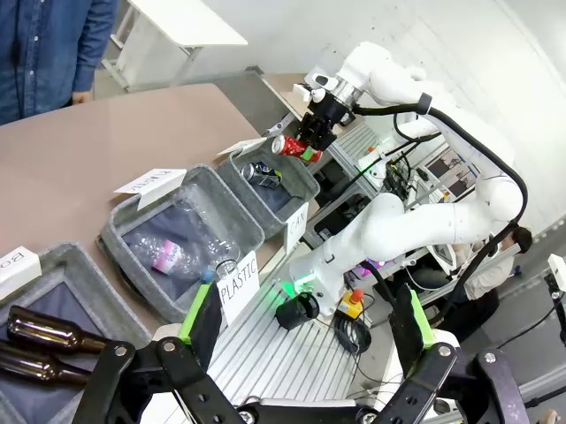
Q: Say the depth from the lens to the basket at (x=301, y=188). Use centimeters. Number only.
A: 99.1
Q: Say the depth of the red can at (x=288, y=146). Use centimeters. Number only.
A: 80.7
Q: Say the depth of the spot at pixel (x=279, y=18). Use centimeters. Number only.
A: 284.9
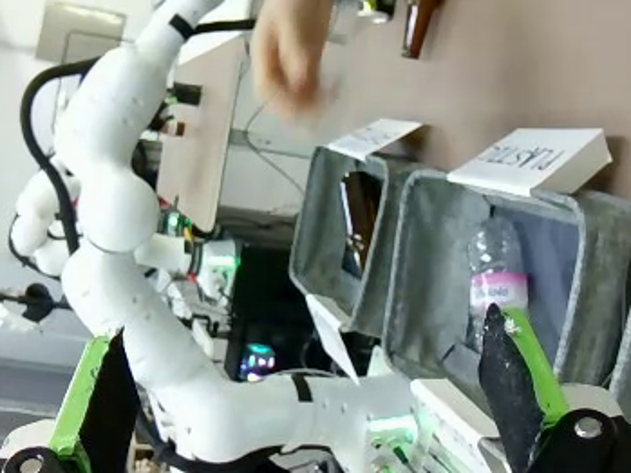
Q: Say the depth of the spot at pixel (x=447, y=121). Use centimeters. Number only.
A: 82.2
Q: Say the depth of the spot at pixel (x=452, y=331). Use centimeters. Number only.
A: 73.8
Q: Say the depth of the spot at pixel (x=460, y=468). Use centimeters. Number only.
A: 92.2
